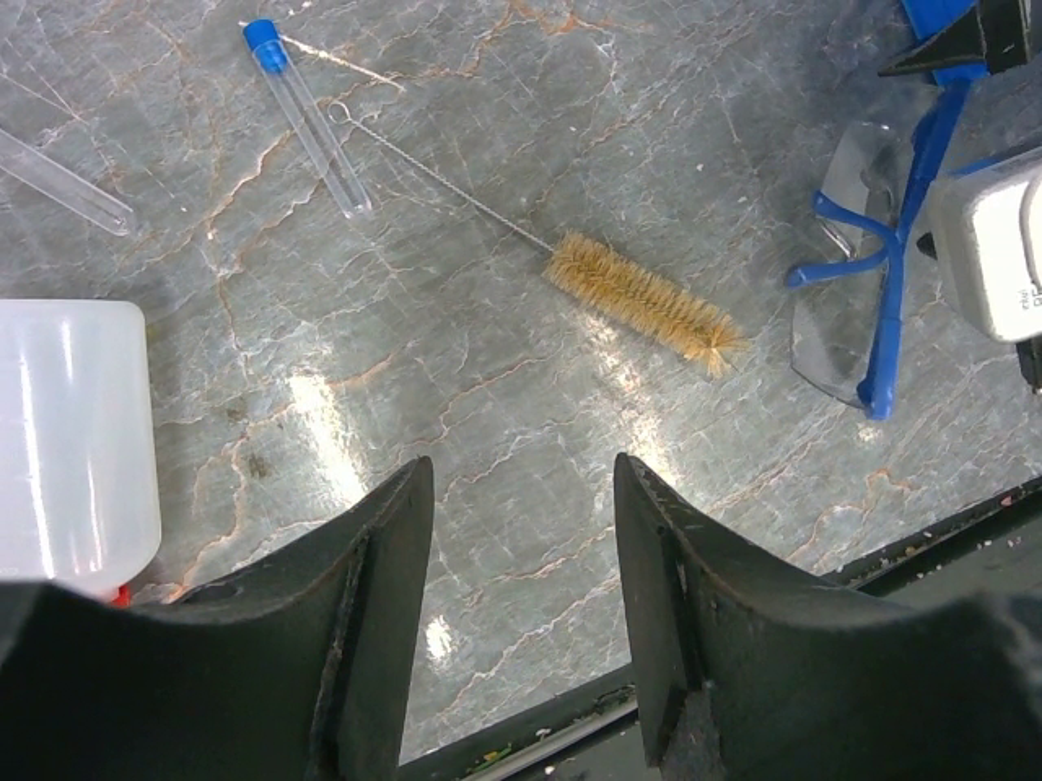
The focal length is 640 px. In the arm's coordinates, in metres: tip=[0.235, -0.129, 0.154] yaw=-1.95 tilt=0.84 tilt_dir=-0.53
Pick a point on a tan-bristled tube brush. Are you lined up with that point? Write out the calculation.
Tan-bristled tube brush: at (588, 269)
Where the gripper would land if lowered vertically: (474, 416)
Offset right in the image: about 0.049 m
Offset up in the image: about 0.065 m
Image right, in the arm's axes = (cos(yaw), sin(yaw)) = (cos(-1.95), sin(-1.95)) = (-0.370, -0.929)
Image up, in the arm's axes = (-sin(yaw), cos(yaw)) = (0.929, -0.370)
Move = offset right * image right + offset up * image up = 0.049 * (-0.370, -0.929) + 0.065 * (0.929, -0.370) = (0.042, -0.070) m
Target = tip + move = (0.235, -0.129) + (0.042, -0.070) = (0.277, -0.199) m
Distance to move = sqrt(0.042^2 + (-0.070)^2) = 0.082 m
Lined up (within 0.02 m)? 0.082 >= 0.02, so no
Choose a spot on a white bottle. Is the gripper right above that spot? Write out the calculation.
White bottle: at (77, 451)
Where the gripper would land if lowered vertically: (474, 416)
Offset right in the image: about -0.144 m
Offset up in the image: about -0.006 m
Image right, in the arm's axes = (cos(yaw), sin(yaw)) = (cos(-1.95), sin(-1.95)) = (-0.370, -0.929)
Image up, in the arm's axes = (-sin(yaw), cos(yaw)) = (0.929, -0.370)
Move = offset right * image right + offset up * image up = -0.144 * (-0.370, -0.929) + (-0.006) * (0.929, -0.370) = (0.048, 0.136) m
Target = tip + move = (0.235, -0.129) + (0.048, 0.136) = (0.283, 0.007) m
Distance to move = sqrt(0.048^2 + 0.136^2) = 0.144 m
Lined up (within 0.02 m)? 0.144 >= 0.02, so no
